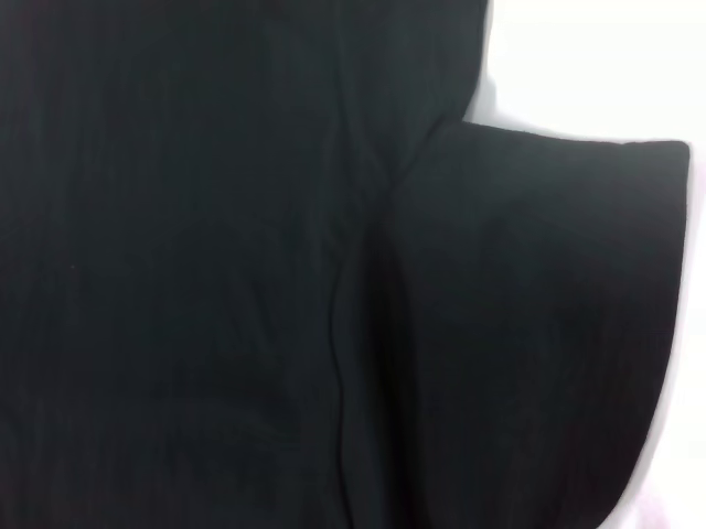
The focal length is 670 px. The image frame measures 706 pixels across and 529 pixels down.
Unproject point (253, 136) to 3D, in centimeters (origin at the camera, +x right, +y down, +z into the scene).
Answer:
(-4.9, -6.0, 30.8)

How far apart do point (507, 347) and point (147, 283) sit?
0.186 metres

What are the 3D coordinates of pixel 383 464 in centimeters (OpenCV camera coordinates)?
(0.8, 7.0, 23.7)

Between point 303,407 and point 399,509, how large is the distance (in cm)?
5.5

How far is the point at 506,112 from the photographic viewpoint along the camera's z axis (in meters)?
0.242

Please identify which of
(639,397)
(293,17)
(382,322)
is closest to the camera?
(639,397)

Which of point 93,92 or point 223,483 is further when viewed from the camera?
point 93,92

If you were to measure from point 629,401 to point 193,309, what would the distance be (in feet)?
0.623

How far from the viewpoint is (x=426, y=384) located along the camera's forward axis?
0.776 ft

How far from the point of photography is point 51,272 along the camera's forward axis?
0.371 m

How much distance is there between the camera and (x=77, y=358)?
1.128 ft

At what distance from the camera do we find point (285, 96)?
0.302 metres

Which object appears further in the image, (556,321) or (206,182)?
(206,182)

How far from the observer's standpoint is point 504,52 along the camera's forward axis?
24.7 cm

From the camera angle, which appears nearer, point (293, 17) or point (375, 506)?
point (375, 506)

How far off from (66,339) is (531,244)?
250 millimetres

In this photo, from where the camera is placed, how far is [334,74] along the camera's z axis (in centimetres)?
29.0

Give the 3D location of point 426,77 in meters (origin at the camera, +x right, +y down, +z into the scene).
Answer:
(0.026, -0.074, 0.263)

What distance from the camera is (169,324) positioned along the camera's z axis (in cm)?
31.3

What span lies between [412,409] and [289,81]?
15.8cm

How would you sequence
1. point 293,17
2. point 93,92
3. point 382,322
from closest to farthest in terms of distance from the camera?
point 382,322, point 293,17, point 93,92

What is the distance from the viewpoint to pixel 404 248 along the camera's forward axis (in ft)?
0.825

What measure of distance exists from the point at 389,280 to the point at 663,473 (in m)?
0.110
